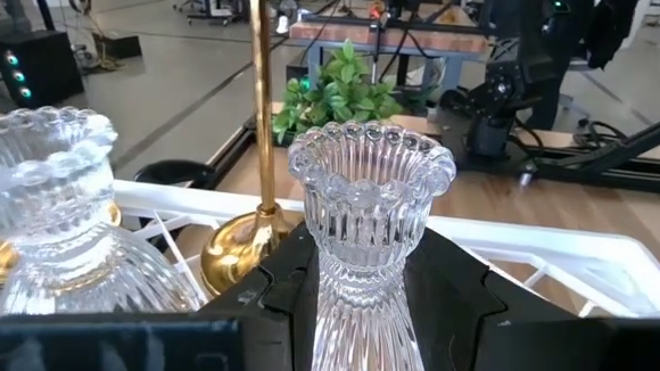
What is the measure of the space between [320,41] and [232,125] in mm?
1387

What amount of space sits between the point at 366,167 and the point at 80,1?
4963 mm

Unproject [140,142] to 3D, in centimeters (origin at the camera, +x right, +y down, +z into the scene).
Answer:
(-126.9, -28.6, 244.2)

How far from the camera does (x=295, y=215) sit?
0.199m

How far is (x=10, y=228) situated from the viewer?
8.7 cm

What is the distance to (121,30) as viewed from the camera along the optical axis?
4.290 m

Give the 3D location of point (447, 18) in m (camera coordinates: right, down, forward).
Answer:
(0.550, -0.779, 1.708)

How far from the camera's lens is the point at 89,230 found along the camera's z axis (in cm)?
10.0

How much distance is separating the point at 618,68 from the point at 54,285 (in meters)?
5.291

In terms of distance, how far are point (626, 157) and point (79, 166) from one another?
24.72 inches

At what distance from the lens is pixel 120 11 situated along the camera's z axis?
15.445 ft

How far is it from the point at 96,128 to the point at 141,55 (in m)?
4.791

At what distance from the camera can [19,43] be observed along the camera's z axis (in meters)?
2.591

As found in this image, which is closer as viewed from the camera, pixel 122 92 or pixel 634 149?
pixel 634 149

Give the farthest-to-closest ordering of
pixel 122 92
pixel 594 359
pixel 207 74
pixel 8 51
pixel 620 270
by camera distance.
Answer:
pixel 207 74, pixel 122 92, pixel 8 51, pixel 620 270, pixel 594 359

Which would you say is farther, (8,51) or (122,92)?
(122,92)

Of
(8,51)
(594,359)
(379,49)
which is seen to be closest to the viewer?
(594,359)

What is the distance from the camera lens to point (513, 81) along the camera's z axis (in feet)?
1.531

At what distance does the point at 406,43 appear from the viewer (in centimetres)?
146.4

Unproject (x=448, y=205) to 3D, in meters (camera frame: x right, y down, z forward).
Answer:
(0.155, 0.026, 0.481)

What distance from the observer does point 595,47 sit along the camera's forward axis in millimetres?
2480

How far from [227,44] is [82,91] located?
77.17 inches

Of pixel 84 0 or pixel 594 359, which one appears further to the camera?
pixel 84 0
